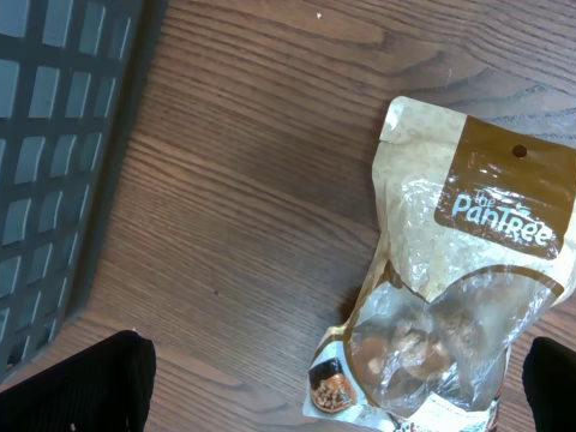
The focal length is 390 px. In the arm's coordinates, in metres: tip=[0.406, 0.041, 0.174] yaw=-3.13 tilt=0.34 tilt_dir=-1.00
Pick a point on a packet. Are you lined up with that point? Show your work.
Packet: at (508, 210)
Spot straight below the gripper: (379, 226)
Gap right in the image ≈ 0.071 m
Gap up in the image ≈ 0.018 m
Image right, in the arm's axes = (cos(yaw), sin(yaw)) = (cos(-3.13), sin(-3.13)) = (-1.000, -0.012)
Image up, in the arm's axes = (-sin(yaw), cos(yaw)) = (0.012, -1.000)
Move = gap right × image right + gap up × image up = 0.071 × (-1.000, -0.012) + 0.018 × (0.012, -1.000) = (-0.071, -0.019) m
Goal = tip + move = (0.406, 0.041) + (-0.071, -0.019) = (0.335, 0.022) m
Distance to move = √((-0.071)² + (-0.019)²) = 0.073 m
Lined up (within 0.02 m)? 0.073 ≥ 0.02, so no
